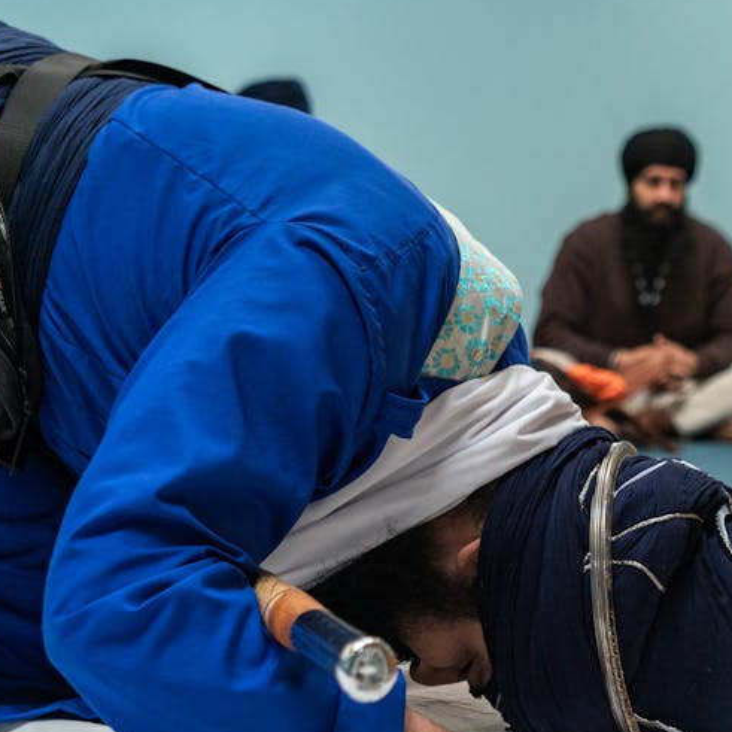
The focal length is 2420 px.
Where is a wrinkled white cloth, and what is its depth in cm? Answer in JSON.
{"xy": [428, 467], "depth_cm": 184.8}
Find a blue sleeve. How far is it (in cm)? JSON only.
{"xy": [210, 531], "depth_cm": 163.1}
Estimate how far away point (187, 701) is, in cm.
159.9
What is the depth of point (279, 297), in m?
1.66
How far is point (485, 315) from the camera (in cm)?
186.4
